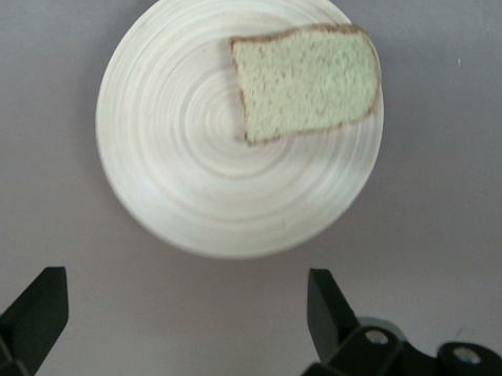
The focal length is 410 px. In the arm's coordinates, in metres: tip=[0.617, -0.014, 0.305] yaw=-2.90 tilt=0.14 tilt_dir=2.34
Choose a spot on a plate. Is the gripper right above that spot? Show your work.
Plate: pixel (179, 156)
Where the gripper would land: (184, 138)
Gap right in the image ≈ -0.006 m
Gap up in the image ≈ -0.020 m
Image right, in the arm's axes = (cos(yaw), sin(yaw)) = (cos(-2.90), sin(-2.90)) = (-0.971, -0.239)
Image up, in the arm's axes = (-sin(yaw), cos(yaw)) = (0.239, -0.971)
Move = gap right * image right + gap up * image up = -0.006 * (-0.971, -0.239) + (-0.020) * (0.239, -0.971) = (0.001, 0.021) m
Goal = tip + move = (0.617, -0.014) + (0.001, 0.021) = (0.618, 0.007) m
Distance to move = sqrt(0.001^2 + 0.021^2) = 0.021 m
Lined up (within 0.02 m)? 0.021 >= 0.02, so no
